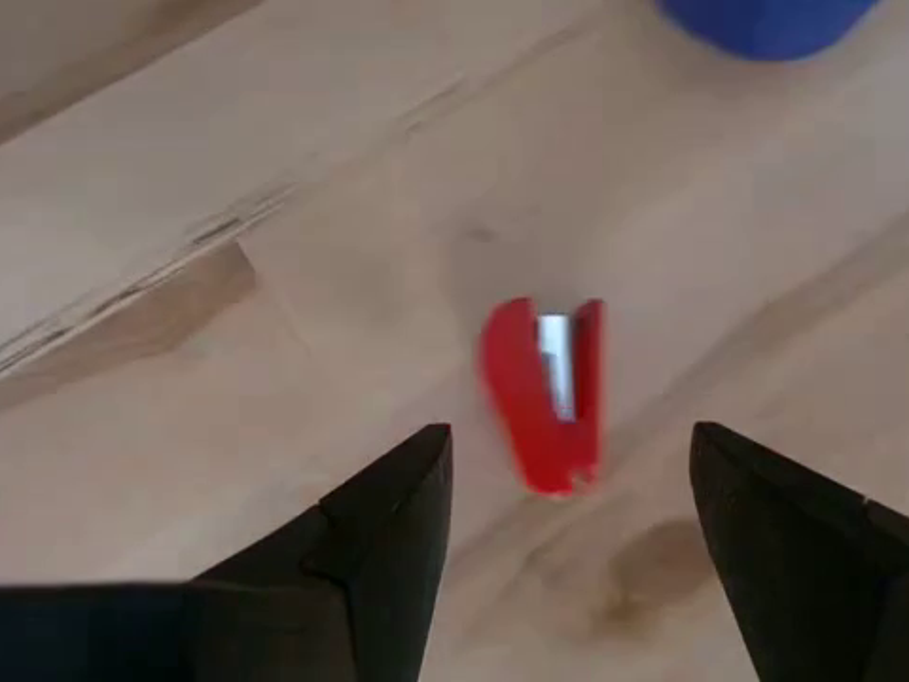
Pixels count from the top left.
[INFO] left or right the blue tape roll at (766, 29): right
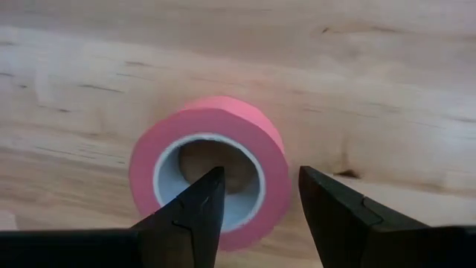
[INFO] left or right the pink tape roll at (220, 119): left
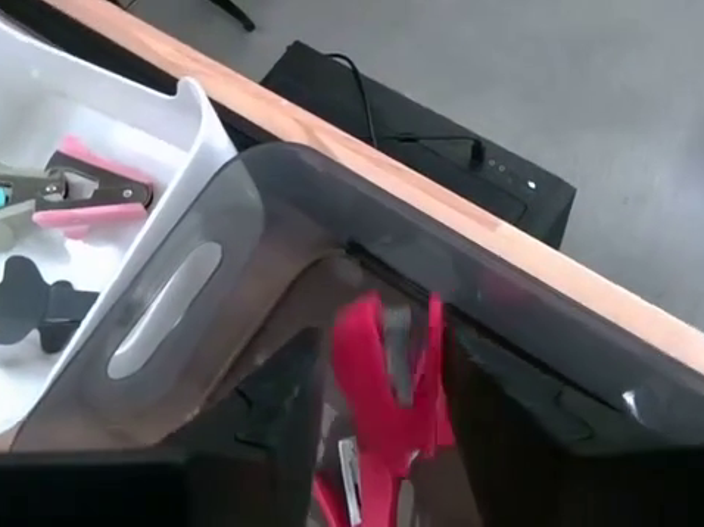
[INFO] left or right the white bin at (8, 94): left
